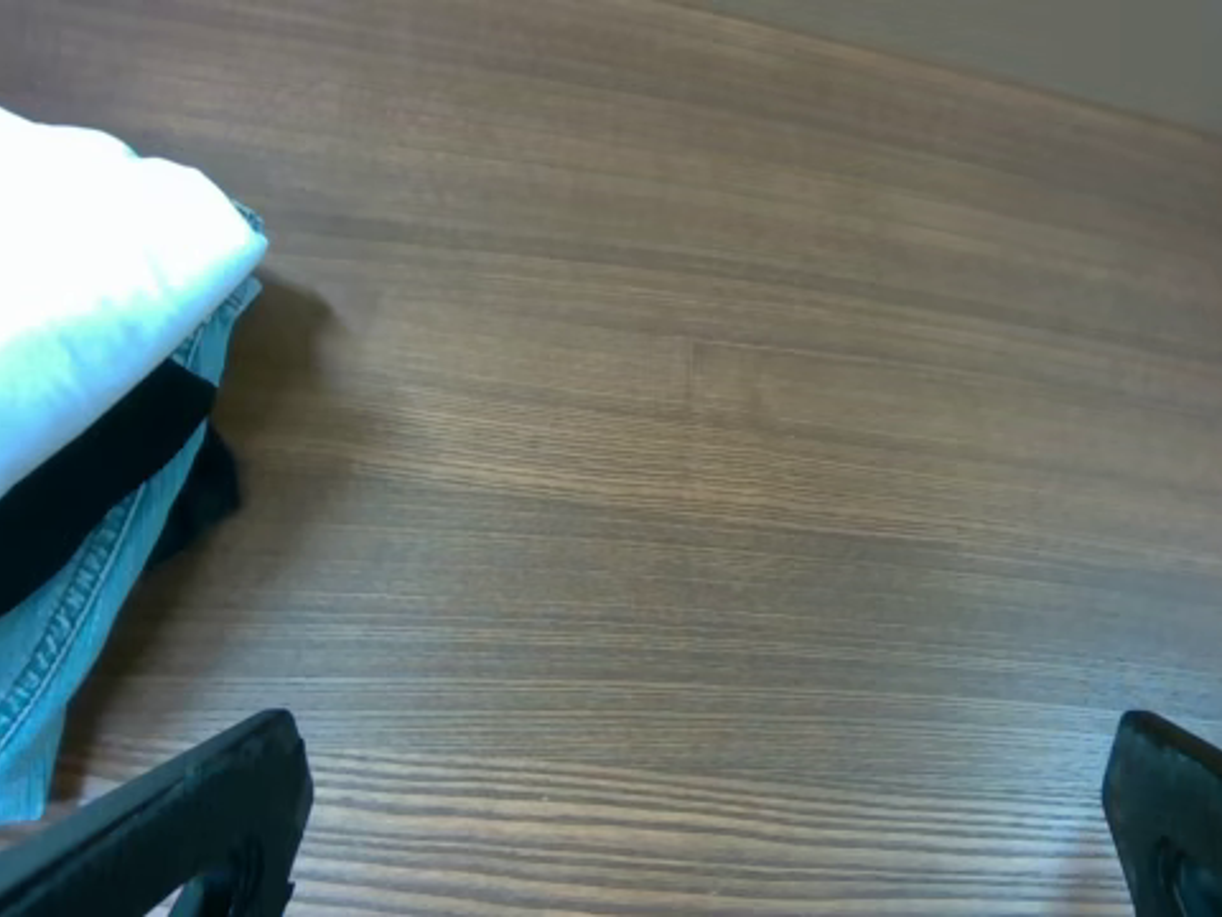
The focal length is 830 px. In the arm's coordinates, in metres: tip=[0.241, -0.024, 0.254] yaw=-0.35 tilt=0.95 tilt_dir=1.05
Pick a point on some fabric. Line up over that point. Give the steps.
Fabric: pixel (77, 245)
Spot straight below the gripper: (554, 841)
Error right in the picture ~ -0.168 m
Error up in the picture ~ 0.159 m
Picture right, in the arm's axes = (cos(yaw), sin(yaw)) = (cos(-0.35), sin(-0.35)) = (0.939, -0.343)
Picture up, in the arm's axes = (-sin(yaw), cos(yaw)) = (0.343, 0.939)
Move = error right * picture right + error up * picture up = -0.168 * (0.939, -0.343) + 0.159 * (0.343, 0.939) = (-0.103, 0.207) m
Goal = tip + move = (0.241, -0.024) + (-0.103, 0.207) = (0.138, 0.183) m
Distance to move = sqrt((-0.103)**2 + 0.207**2) = 0.231 m
Lined up to begin with (within 0.02 m)? 0.231 >= 0.02, so no
